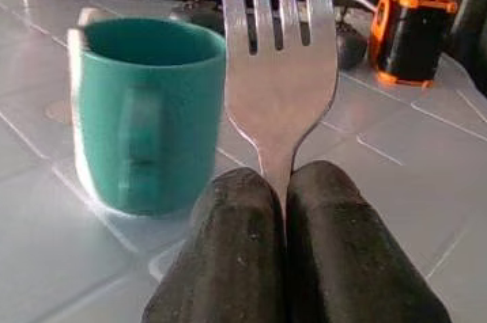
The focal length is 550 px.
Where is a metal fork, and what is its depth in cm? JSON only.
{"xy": [280, 87], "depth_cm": 11.2}
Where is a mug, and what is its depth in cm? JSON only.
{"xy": [147, 76], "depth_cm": 24.6}
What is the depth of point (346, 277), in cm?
6.5
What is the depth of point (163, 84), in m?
0.249
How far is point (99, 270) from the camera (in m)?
0.264
